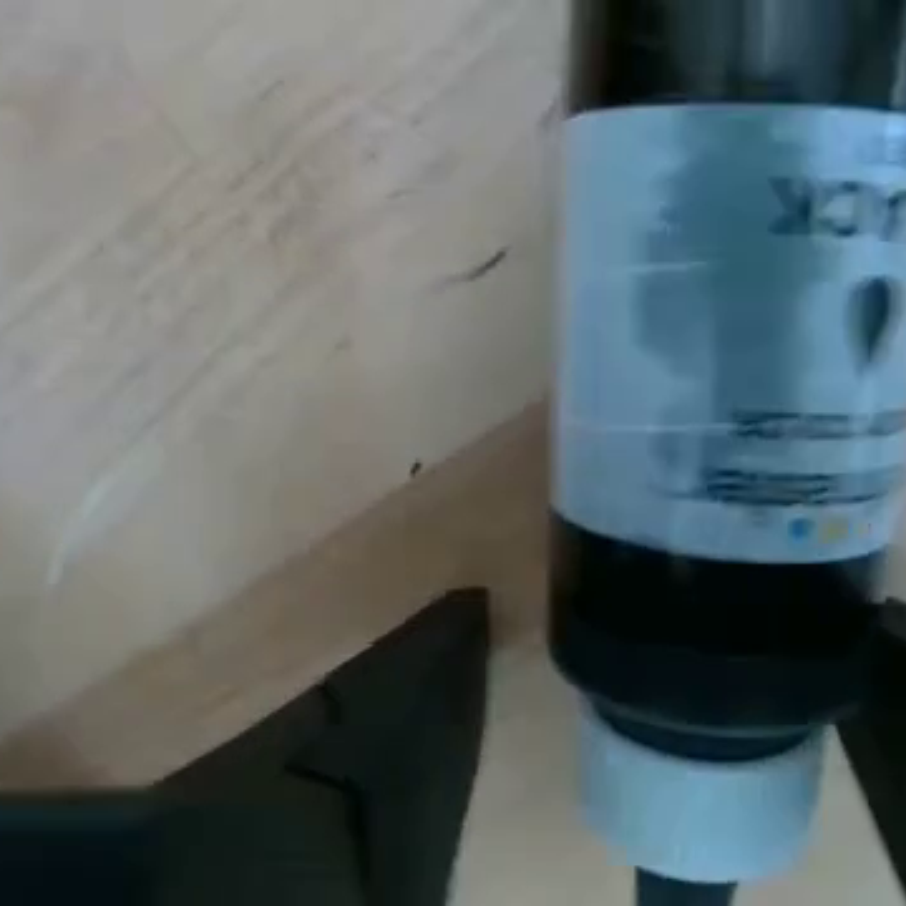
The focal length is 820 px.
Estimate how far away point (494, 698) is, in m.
0.115
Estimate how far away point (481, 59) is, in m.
0.094
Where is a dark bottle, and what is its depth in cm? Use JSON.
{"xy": [753, 202], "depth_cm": 6.9}
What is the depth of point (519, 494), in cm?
10.8
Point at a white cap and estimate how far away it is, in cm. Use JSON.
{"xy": [703, 819], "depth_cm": 8.3}
